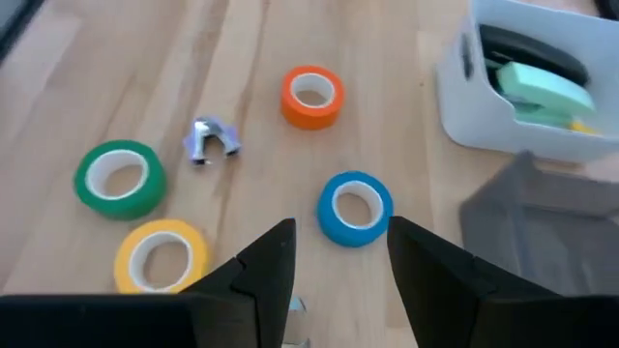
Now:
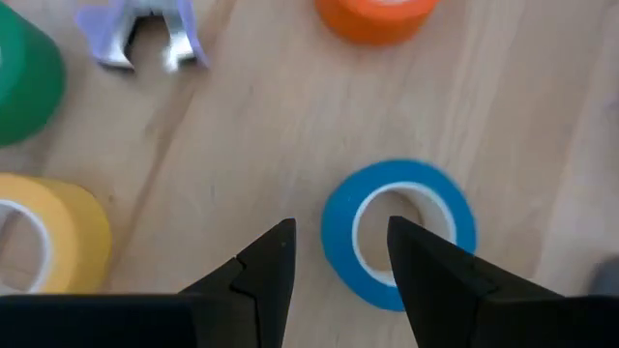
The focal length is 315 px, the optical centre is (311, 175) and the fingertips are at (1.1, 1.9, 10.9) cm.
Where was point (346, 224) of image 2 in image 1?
[329, 205]
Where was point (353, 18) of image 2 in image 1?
[305, 118]
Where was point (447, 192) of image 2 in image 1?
[372, 182]
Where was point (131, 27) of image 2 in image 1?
[203, 141]
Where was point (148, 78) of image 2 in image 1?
[209, 167]
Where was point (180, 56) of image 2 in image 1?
[228, 151]
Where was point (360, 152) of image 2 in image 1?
[326, 176]
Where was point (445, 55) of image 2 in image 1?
[353, 126]
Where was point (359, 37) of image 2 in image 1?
[310, 126]
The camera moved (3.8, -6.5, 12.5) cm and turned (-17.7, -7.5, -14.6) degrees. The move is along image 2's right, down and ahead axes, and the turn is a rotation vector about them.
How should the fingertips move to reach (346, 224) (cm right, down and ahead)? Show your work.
Same point in image 1: (329, 205)
Lens distortion: small
Without the rotation = (329, 205) rotated by (17.7, 7.5, 14.6) degrees = (376, 116)
Disparity in y = 116 - 224 = -108 px
Pixels from centre = 116 - 175 = -59 px
Depth = (focal length * move down - pixels from centre * move ahead) / disparity = (315 * (-6.5) - (-59) * 12.5) / (-108) = (-2047.5 - (-737.5)) / (-108) = -1310 / (-108) = 12.1 cm
Right of the camera = (x - centre x) * depth / focal length = (346 - 311) * 12.1 / 315 = 1.3 cm
Down from the camera = (y - centre y) * depth / focal length = (224 - 175) * 12.1 / 315 = 1.9 cm
Offset = (right, down, depth) - fingertips = (1.3, 1.9, 12.1) - (1.1, 1.9, 10.9) = (0.2, 0.0, 1.2) cm
Between the fingers? maybe
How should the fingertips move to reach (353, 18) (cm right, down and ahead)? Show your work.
Same point in image 1: (305, 118)
Lens distortion: small
Without the rotation = (305, 118) rotated by (17.7, 7.5, 14.6) degrees = (378, 14)
Disparity in x = 378 - 353 = 25 px
Pixels from centre = 378 - 311 = 67 px
Depth = (focal length * move right - pixels from centre * move ahead) / disparity = (315 * 3.8 - 67 * 12.5) / 25 = (1197 - 837.5) / 25 = 359.5 / 25 = 14.4 cm
Right of the camera = (x - centre x) * depth / focal length = (353 - 311) * 14.4 / 315 = 1.9 cm
Down from the camera = (y - centre y) * depth / focal length = (18 - 175) * 14.4 / 315 = -7.2 cm
Offset = (right, down, depth) - fingertips = (1.9, -7.2, 14.4) - (1.1, 1.9, 10.9) = (0.8, -9.1, 3.5) cm
Between the fingers? no
